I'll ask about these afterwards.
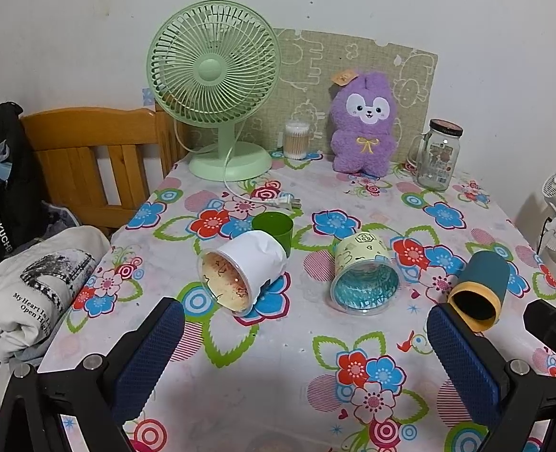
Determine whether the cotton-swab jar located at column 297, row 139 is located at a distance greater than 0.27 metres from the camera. yes
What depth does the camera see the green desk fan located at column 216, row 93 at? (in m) 0.414
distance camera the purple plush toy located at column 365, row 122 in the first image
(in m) 0.534
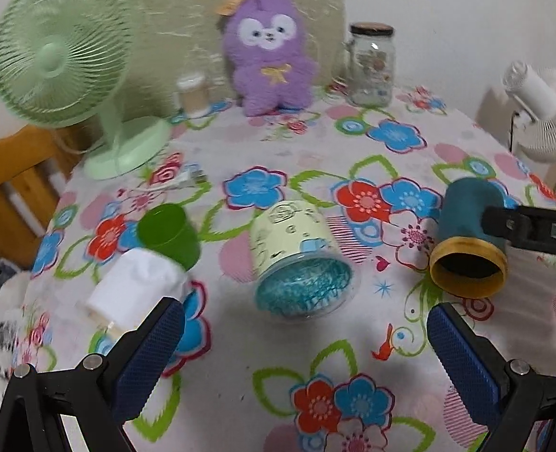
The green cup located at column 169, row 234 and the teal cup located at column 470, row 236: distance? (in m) 0.249
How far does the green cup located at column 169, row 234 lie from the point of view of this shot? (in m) 0.254
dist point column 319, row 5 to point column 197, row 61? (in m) 0.249
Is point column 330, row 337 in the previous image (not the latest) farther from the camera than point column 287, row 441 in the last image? yes
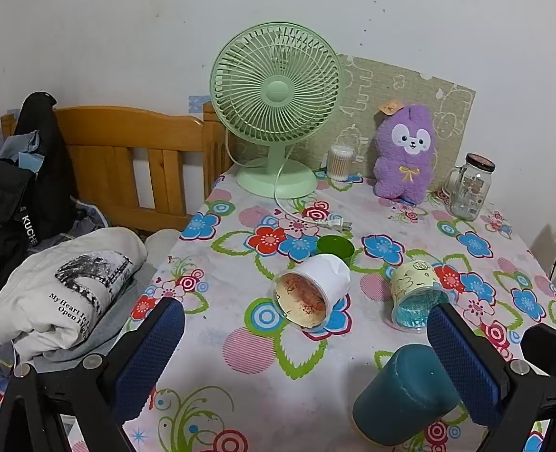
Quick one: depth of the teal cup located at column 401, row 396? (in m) 0.160
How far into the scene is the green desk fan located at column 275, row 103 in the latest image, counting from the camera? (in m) 0.428
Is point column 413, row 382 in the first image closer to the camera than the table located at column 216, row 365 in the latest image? yes
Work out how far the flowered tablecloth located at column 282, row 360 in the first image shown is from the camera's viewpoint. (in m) 0.258
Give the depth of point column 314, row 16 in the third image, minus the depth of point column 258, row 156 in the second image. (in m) 0.135
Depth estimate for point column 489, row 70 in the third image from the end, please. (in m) 0.504
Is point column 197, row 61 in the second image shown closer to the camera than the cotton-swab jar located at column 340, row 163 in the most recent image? yes
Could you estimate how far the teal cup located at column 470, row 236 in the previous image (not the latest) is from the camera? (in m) 0.180
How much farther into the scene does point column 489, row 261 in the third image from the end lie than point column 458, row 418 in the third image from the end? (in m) 0.100
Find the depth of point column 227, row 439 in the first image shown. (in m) 0.191
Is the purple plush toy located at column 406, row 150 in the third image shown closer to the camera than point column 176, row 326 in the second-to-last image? no
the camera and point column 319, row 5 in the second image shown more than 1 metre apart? no
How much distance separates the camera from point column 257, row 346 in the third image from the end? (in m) 0.271
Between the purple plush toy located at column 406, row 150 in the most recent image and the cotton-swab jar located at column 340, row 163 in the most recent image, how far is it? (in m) 0.153
